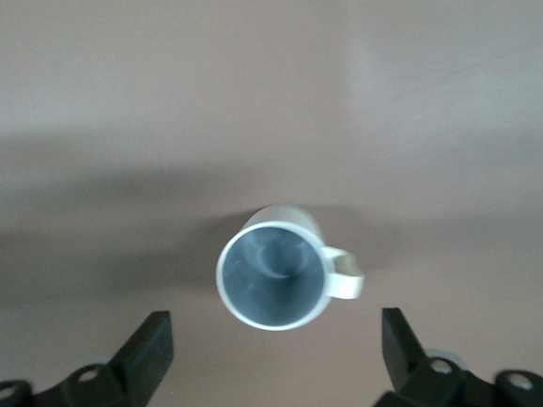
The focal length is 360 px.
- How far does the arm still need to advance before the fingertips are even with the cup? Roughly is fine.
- 7 in
